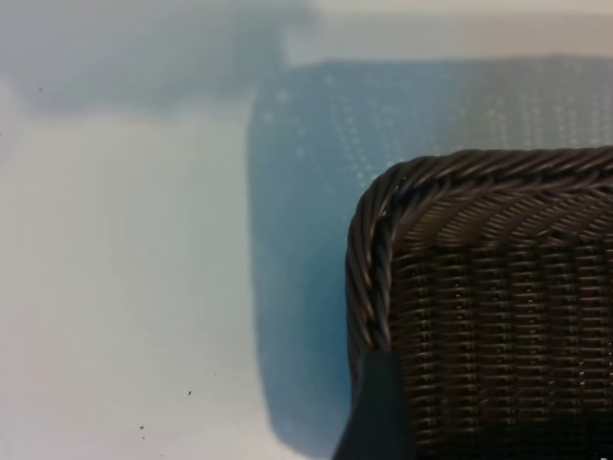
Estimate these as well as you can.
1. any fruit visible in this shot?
no
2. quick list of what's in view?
dark woven basket, pale surface, blurry dark shape
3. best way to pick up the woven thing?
grip it by the braided rim
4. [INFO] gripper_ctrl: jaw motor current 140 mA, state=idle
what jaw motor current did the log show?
The log showed a jaw motor current of 140 mA.
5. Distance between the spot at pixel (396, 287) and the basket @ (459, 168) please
5.6 cm
